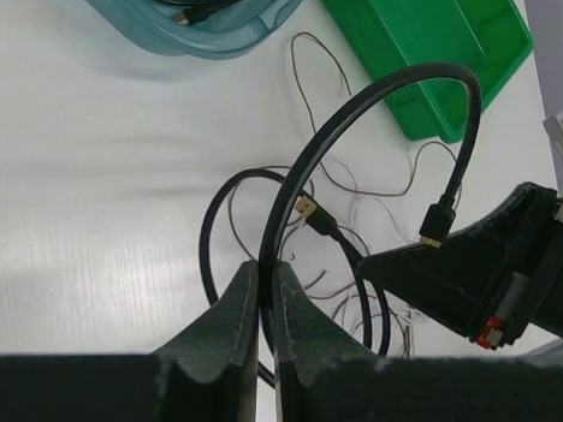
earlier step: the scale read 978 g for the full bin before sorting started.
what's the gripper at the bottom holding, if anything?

it's holding a thick black cable between its fingers.

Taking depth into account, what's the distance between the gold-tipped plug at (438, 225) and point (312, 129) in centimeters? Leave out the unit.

23.5

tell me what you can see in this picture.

a dark gripper is pinching a black usb cable over a white table with thin wires, a green basket, a bluish container and another black gripper-like thing on the right.

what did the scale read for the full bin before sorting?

it read 978 g.

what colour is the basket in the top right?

it's green.

